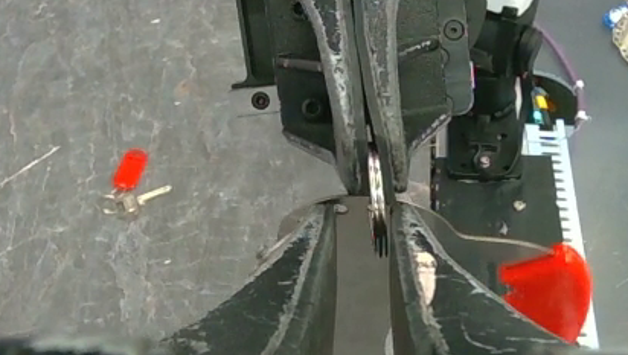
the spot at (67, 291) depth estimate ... 57.2 centimetres
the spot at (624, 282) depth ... 53.4 centimetres
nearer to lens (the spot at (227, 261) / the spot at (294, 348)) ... The spot at (294, 348)
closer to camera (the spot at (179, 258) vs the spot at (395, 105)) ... The spot at (395, 105)
